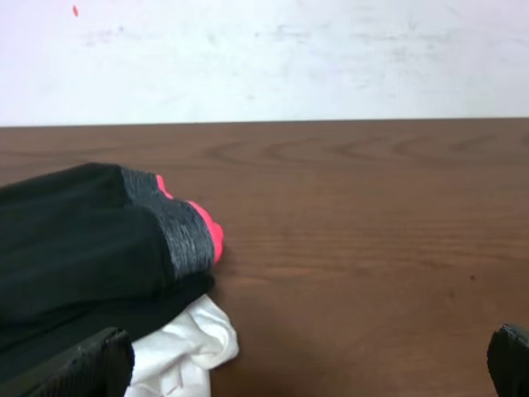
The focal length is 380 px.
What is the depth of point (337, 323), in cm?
35.6
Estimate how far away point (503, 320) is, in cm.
37.0
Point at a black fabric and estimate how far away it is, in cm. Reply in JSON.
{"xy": [54, 264], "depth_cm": 25.2}
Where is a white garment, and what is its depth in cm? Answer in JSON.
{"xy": [191, 346], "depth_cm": 28.5}
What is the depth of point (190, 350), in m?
0.282
